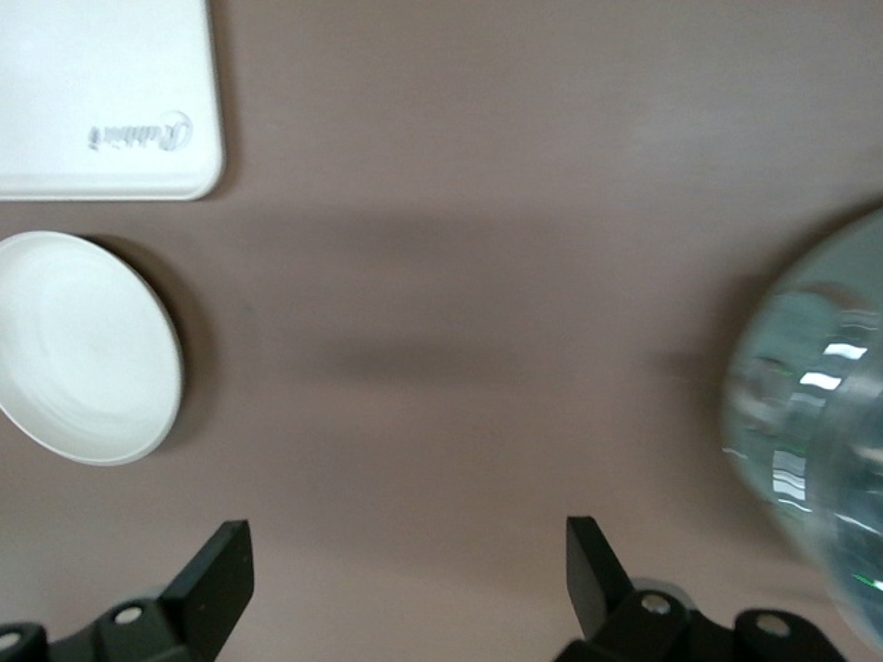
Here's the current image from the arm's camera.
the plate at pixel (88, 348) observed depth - 18 inches
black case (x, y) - no black case visible
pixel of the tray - (104, 98)
